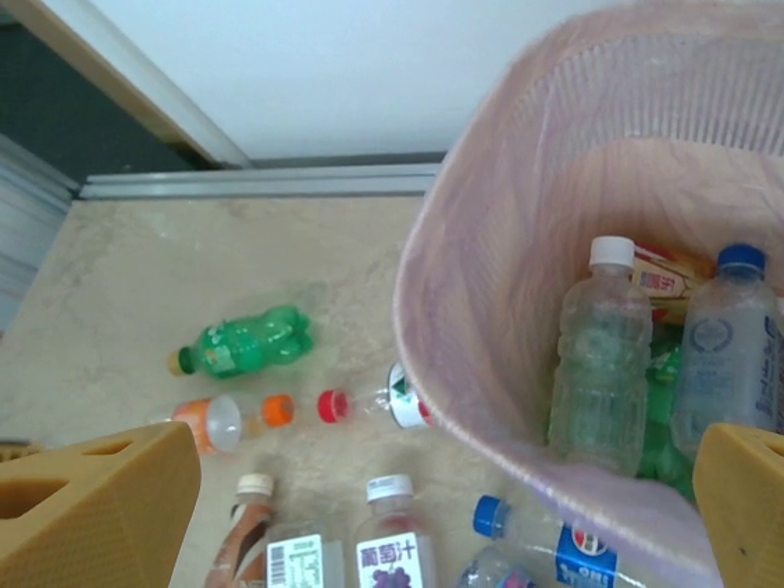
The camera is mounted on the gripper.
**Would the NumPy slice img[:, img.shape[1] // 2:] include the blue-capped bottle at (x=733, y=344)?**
yes

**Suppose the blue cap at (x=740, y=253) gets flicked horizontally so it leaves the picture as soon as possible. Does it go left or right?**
right

